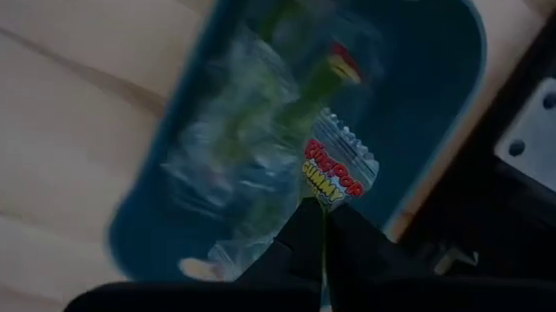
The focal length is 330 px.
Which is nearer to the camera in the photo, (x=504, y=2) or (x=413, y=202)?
(x=504, y=2)

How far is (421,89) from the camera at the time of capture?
0.480 feet

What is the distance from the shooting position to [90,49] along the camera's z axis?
5.97 inches

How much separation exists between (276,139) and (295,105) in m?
0.017

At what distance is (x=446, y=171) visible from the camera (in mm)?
206

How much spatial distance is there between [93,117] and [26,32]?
0.045m

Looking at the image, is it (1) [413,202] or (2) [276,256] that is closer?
(2) [276,256]

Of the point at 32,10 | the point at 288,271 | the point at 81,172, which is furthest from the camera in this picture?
the point at 81,172

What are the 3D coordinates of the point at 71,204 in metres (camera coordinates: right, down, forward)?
(-0.111, 0.026, 0.176)

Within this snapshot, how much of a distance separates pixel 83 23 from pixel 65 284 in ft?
0.482

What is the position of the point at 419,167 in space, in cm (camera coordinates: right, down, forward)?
(5.9, 0.5, 13.6)

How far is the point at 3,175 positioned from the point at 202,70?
0.121m

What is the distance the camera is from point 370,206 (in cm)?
14.9

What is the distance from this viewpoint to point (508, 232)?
15.6cm

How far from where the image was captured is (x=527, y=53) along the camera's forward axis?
7.27 inches

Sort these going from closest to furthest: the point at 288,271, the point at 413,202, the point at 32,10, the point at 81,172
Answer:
the point at 288,271 < the point at 32,10 < the point at 81,172 < the point at 413,202

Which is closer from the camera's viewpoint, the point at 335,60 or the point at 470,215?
the point at 335,60

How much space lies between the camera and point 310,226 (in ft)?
0.264

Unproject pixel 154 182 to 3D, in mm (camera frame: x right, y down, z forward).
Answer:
(-54, 12, 144)

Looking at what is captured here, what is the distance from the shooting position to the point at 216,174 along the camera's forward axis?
0.147m

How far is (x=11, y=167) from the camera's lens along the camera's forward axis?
16.5 cm

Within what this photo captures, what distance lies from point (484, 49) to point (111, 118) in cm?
16.7

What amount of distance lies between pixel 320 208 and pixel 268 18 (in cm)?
9.8
